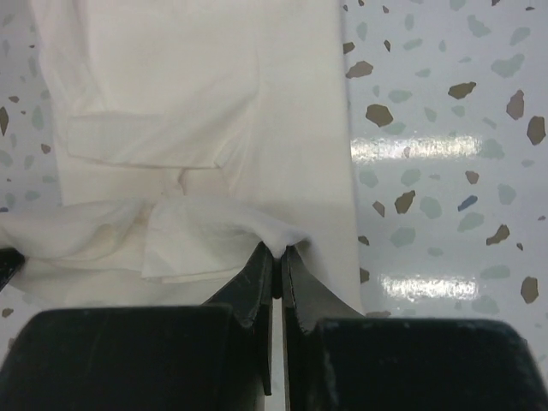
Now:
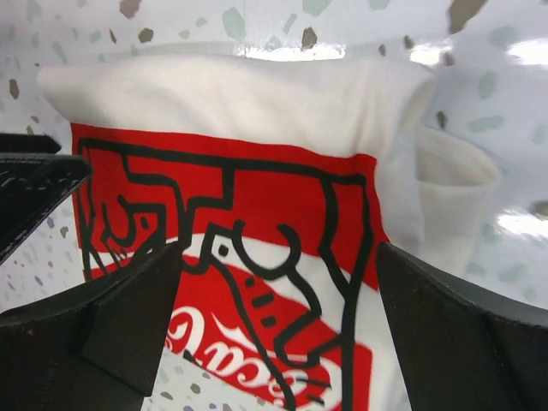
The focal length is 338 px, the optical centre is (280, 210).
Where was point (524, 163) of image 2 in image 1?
[439, 64]
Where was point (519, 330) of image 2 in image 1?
on the gripper
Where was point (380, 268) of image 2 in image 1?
on the gripper
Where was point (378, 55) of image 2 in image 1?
[343, 11]
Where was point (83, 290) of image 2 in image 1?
on the gripper
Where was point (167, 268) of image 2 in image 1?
on the gripper
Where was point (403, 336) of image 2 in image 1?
on the gripper
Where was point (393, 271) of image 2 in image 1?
on the gripper
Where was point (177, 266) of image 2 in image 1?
on the gripper
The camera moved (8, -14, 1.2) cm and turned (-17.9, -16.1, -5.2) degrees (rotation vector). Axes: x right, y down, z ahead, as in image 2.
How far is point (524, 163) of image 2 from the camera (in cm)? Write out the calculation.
In image 1: (439, 64)
Lens distortion: small
Without the rotation = (439, 64) rotated by (17.9, 16.1, 5.2) degrees = (670, -119)
Shift in y = -119 - 163 = -282 px
Pixels from centre = -119 - 210 = -329 px
Depth = (focal length * move down - pixels from centre * move ahead) / shift = (338 * (-14) - (-329) * 1.2) / (-282) = (-4732 - (-394.8)) / (-282) = -4337.2 / (-282) = 15.4 cm
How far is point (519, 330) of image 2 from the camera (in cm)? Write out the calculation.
In image 1: it moves with the camera, so can't triangulate
Depth by eye ≈ 6.0 cm
